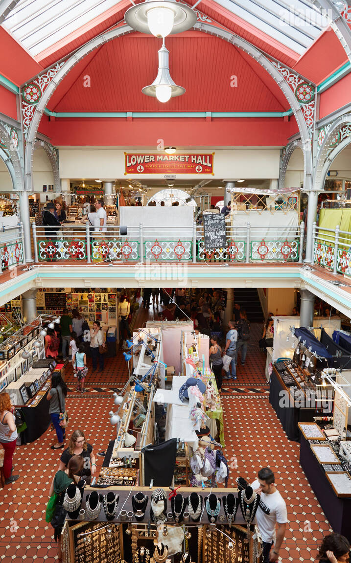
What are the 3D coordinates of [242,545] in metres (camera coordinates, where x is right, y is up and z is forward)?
(0.69, -2.72, 4.29)

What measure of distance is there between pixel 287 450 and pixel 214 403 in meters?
2.10

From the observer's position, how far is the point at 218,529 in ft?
14.3

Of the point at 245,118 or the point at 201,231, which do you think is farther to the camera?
the point at 245,118

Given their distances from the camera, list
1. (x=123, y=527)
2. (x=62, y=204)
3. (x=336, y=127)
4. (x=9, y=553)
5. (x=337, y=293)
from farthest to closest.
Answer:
(x=62, y=204), (x=336, y=127), (x=337, y=293), (x=9, y=553), (x=123, y=527)

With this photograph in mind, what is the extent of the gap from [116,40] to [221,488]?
1206 centimetres

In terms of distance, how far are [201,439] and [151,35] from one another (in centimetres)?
1097

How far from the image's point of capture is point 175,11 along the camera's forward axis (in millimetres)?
6382

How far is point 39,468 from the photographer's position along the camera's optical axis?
7.96 meters

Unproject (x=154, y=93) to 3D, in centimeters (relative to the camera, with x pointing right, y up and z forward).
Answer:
(-42, 371, 848)

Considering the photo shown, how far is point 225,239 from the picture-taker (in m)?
11.4

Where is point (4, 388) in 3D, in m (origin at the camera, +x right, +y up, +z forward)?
(-3.70, -2.31, 8.94)

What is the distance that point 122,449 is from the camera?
6.09m

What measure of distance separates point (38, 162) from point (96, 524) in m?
12.9

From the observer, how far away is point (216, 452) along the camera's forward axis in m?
6.57

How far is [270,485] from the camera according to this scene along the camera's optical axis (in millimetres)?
5007

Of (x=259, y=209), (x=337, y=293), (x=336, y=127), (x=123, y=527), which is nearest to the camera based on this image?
(x=123, y=527)

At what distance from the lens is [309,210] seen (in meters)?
11.6

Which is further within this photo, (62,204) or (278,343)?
(62,204)

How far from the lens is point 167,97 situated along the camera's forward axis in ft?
25.3

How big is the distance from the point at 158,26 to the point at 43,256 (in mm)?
7242

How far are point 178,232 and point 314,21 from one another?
557 cm

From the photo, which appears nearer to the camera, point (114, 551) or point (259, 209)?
point (114, 551)
